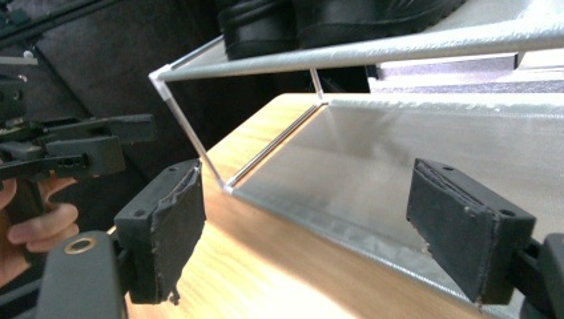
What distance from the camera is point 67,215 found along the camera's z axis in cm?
22.1

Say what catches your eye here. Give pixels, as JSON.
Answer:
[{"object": "soles", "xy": [333, 20]}]

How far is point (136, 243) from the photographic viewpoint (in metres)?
0.064

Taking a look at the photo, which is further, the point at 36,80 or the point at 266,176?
the point at 36,80

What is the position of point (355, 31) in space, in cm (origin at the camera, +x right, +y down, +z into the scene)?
(4.0, -6.9, 15.4)

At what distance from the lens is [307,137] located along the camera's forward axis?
1.599 ft

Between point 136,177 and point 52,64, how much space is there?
1.645ft

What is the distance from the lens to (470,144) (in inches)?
12.95

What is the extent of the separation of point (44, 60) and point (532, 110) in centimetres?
131.8

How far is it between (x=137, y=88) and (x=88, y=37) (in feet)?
0.773

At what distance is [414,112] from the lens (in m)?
0.421

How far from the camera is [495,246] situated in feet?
0.208

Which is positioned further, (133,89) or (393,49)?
(133,89)

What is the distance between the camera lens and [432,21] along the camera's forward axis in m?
0.147

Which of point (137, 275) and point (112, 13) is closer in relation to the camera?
point (137, 275)

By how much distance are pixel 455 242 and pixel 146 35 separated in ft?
4.418

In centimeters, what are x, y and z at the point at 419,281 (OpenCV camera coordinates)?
(11.3, 10.0, 23.6)

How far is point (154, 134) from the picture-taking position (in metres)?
0.276
